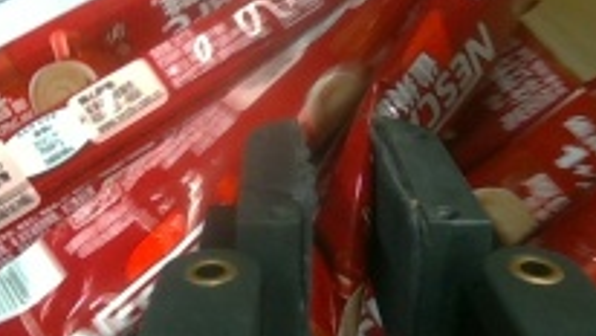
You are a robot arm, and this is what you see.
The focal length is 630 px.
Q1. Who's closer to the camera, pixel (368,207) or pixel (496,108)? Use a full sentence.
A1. In this photo, of pixel (368,207) and pixel (496,108), the one closer to the camera is pixel (368,207).

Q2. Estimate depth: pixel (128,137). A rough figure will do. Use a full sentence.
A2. Measured from the camera, pixel (128,137) is 12 cm away.

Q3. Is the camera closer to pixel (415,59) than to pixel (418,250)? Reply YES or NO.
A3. NO

